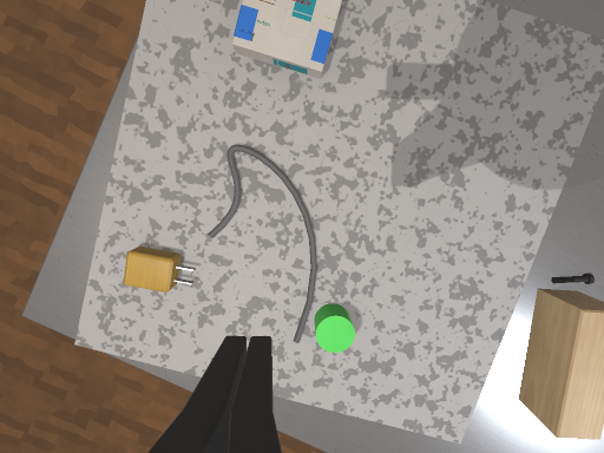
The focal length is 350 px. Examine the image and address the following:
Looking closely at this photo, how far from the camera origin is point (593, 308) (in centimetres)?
28.7

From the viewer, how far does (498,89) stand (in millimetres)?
307

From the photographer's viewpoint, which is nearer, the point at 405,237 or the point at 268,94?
the point at 268,94

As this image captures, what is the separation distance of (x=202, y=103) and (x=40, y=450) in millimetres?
1451

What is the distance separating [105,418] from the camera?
1159mm

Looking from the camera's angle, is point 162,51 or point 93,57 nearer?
point 162,51

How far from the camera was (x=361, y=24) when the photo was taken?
0.298 metres

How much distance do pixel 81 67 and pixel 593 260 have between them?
47.90 inches

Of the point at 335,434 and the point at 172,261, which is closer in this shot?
the point at 172,261

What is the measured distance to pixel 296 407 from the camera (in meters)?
0.351

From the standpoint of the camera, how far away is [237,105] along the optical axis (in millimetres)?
307

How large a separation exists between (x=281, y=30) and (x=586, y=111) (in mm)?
276

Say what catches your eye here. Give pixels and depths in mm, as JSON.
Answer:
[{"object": "charger", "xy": [153, 269], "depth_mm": 302}, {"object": "cylinder", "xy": [334, 328], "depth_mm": 308}, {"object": "box", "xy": [287, 32], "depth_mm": 276}, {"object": "bolt", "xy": [584, 278], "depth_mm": 327}, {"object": "block", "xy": [565, 363], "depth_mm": 295}]

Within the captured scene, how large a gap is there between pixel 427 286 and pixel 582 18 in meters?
0.266

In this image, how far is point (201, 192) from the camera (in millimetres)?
318

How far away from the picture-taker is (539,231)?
0.327m

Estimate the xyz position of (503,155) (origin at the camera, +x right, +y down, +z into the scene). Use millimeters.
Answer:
(181, -64, 316)

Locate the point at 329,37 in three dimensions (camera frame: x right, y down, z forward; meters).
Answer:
(0.022, -0.149, 0.276)
